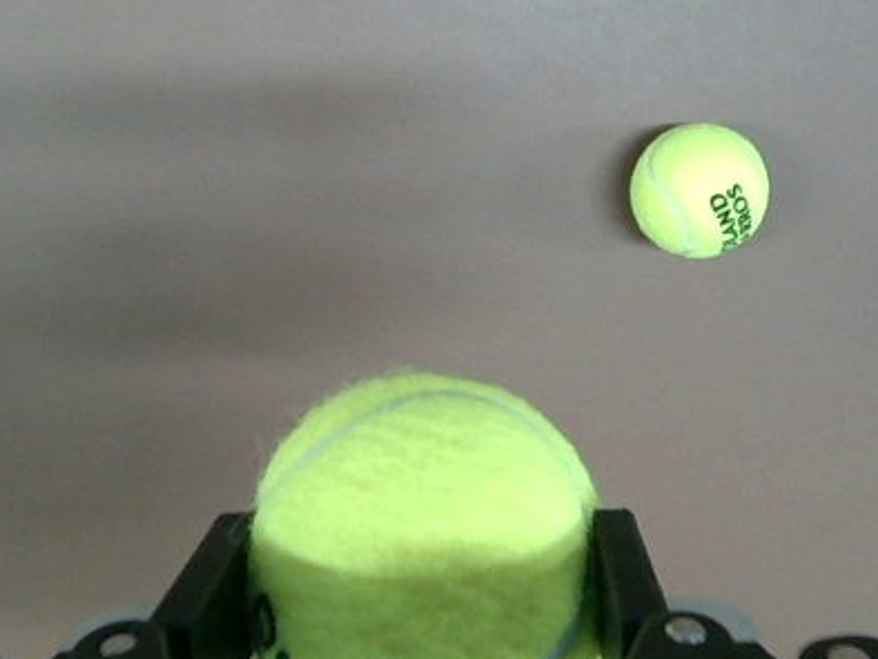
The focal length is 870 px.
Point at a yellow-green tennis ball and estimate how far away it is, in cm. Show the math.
Pixel: (420, 535)
Edge pixels: (250, 567), (584, 567)
Size in the image = 584 - 250 = 334 px
Real size ~ 5.3 cm
Depth = focal length * real size / size in the image = 870 * 5.3 / 334 = 13.8 cm
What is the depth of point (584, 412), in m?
0.496
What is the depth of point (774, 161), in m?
0.469
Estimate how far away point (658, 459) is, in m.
0.505
